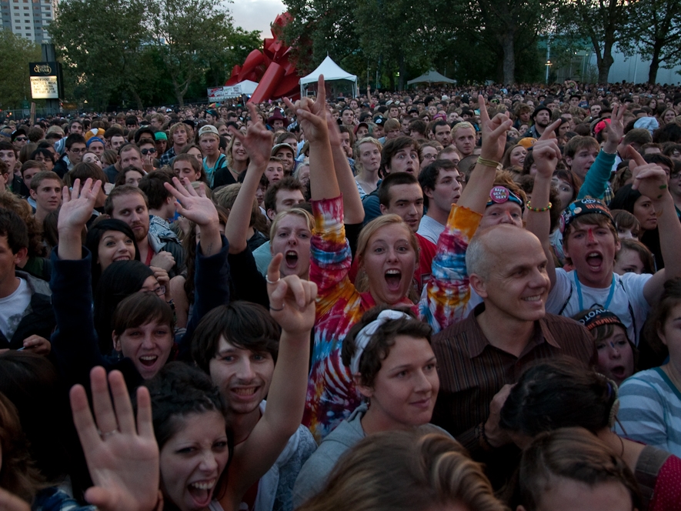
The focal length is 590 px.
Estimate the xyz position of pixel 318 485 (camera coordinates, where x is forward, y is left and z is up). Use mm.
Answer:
(1975, 72, -771)

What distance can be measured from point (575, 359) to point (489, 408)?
1.31 feet

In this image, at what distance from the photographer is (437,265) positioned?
9.50ft

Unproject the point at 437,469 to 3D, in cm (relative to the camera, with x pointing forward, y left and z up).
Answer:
(137, -23, -50)

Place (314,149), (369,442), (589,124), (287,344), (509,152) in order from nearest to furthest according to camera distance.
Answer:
(369,442), (287,344), (314,149), (509,152), (589,124)

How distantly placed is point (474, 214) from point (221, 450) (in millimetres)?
1608

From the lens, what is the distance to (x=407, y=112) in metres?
15.1

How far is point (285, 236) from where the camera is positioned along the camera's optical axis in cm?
357

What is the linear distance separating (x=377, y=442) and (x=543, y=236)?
2.16 metres

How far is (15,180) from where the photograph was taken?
7899 millimetres

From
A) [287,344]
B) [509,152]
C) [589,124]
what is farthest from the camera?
[589,124]

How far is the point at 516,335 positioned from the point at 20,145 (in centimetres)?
1127

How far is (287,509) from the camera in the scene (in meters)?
2.25

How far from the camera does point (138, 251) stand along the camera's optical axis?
4218 mm

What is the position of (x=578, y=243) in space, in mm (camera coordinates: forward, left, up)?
(3362, -1367, 68)

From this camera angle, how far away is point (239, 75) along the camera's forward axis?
53.8m

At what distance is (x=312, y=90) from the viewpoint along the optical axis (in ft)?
121

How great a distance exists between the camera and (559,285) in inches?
131

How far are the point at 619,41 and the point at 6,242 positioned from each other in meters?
45.5

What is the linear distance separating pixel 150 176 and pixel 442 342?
150 inches

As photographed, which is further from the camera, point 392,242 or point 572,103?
point 572,103

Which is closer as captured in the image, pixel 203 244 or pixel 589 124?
pixel 203 244

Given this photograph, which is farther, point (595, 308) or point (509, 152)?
point (509, 152)
